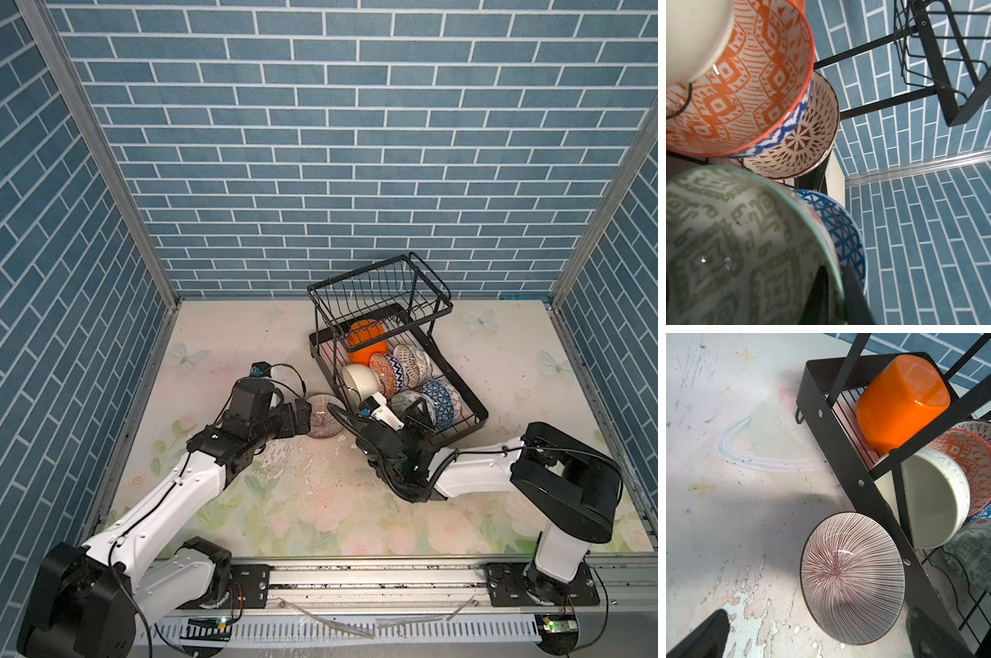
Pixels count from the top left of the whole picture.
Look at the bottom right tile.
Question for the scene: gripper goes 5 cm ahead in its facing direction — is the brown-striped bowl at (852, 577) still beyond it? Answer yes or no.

Yes.

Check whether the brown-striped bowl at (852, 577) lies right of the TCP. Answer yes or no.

Yes.

